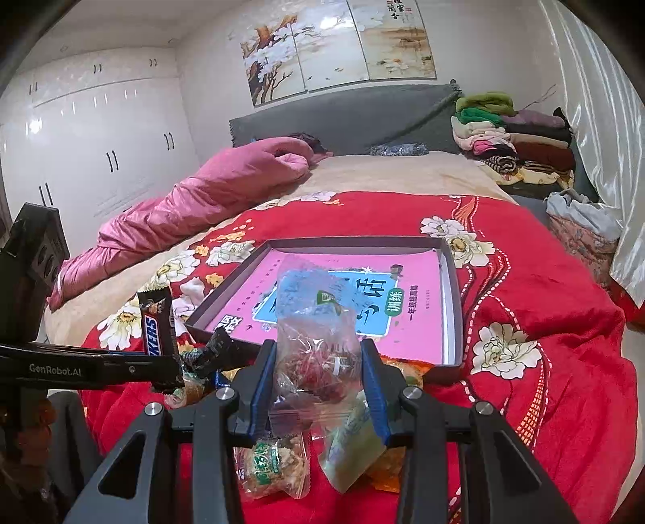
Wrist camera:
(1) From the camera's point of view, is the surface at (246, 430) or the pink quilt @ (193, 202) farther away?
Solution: the pink quilt @ (193, 202)
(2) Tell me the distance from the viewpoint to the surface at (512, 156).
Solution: 1040 millimetres
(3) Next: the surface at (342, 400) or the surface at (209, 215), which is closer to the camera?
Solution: the surface at (342, 400)
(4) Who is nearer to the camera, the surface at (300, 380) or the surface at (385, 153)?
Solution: the surface at (300, 380)
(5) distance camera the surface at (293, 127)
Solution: 1922 millimetres
